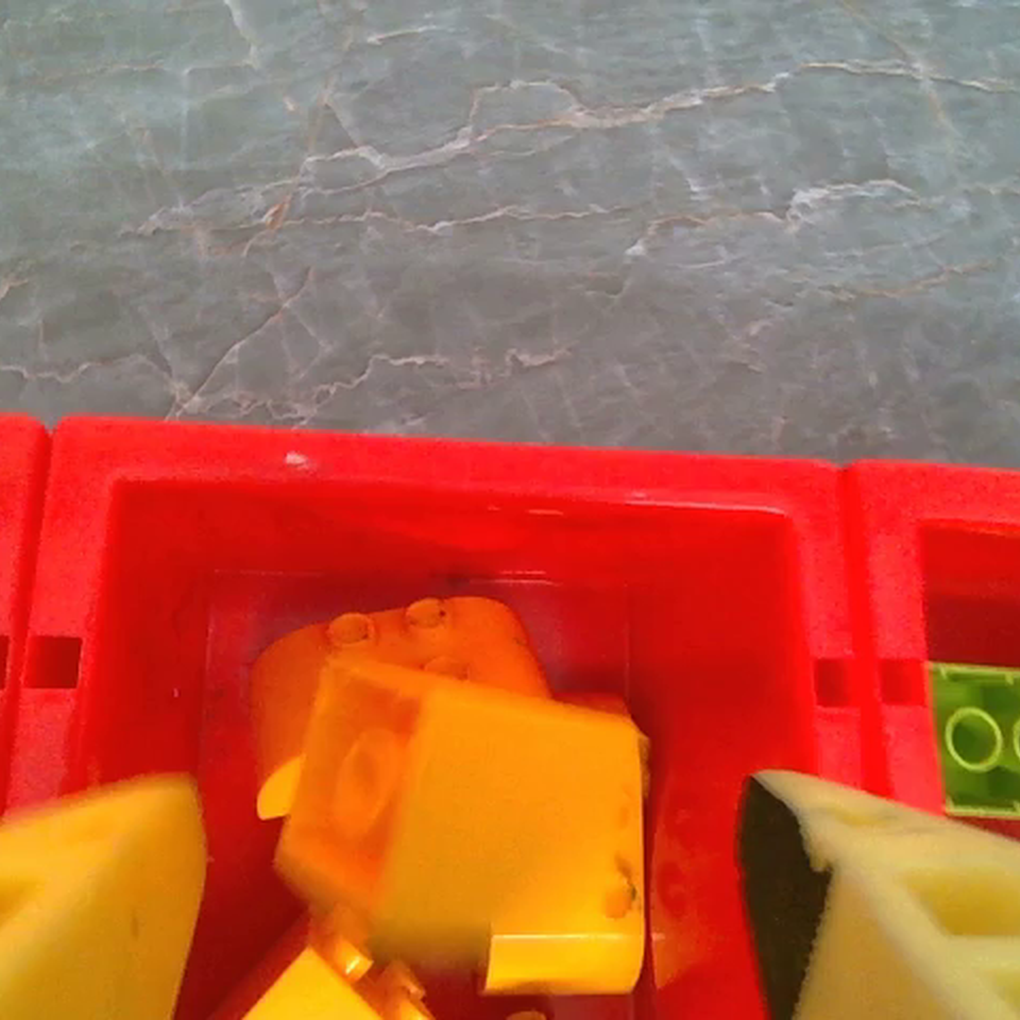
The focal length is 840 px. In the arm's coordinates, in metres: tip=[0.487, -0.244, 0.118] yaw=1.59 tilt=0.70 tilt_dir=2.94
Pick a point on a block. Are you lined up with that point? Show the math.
Block: pixel (438, 848)
Spot straight below the gripper: (421, 784)
Offset right in the picture ≈ 0.003 m
Offset up in the picture ≈ -0.010 m
Picture right, in the arm's axes = (cos(yaw), sin(yaw)) = (cos(1.59), sin(1.59)) = (-0.019, 1.000)
Picture up, in the arm's axes = (-sin(yaw), cos(yaw)) = (-1.000, -0.019)
Move = offset right * picture right + offset up * picture up = 0.003 * (-0.019, 1.000) + (-0.010) * (-1.000, -0.019) = (0.010, 0.003) m
Goal = tip + move = (0.487, -0.244) + (0.010, 0.003) = (0.497, -0.241) m
Length of the move = sqrt(0.010^2 + 0.003^2) = 0.010 m
Lined up (within 0.02 m)? 0.010 < 0.02, so yes
